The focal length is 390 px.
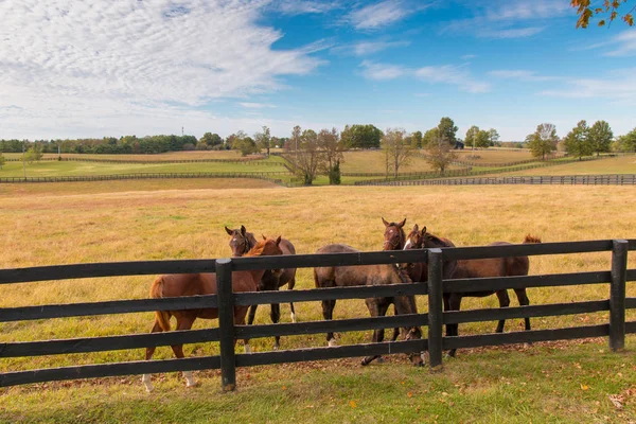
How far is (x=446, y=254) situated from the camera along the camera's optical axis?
15.8 feet

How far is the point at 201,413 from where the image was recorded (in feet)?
13.1

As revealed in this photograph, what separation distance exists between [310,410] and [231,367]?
41.0 inches

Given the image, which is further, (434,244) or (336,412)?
(434,244)

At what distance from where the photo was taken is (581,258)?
12086mm

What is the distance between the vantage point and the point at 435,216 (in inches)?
865

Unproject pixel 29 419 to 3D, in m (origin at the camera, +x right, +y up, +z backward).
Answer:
(-2.89, -2.08, -3.92)

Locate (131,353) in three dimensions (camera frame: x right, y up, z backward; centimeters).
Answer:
(-302, -230, -636)

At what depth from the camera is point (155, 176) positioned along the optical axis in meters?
79.8

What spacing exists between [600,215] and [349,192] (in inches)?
1001

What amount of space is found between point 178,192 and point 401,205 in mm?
30581

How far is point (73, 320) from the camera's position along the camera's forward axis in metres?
7.84

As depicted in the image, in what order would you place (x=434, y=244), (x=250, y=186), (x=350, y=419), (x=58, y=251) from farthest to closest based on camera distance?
(x=250, y=186) → (x=58, y=251) → (x=434, y=244) → (x=350, y=419)

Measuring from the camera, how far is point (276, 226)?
65.7ft

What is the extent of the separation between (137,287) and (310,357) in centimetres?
699

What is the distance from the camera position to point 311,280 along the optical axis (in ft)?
35.0

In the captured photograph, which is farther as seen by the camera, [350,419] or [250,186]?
[250,186]

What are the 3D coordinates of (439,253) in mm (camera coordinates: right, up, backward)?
(1460, -504, -4711)

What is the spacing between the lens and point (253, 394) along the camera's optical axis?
4.33 metres

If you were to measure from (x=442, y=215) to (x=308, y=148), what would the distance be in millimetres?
53157

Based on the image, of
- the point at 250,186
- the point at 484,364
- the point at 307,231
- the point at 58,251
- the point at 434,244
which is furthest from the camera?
the point at 250,186

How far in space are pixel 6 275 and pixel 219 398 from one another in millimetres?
2573

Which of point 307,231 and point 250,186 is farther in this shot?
point 250,186
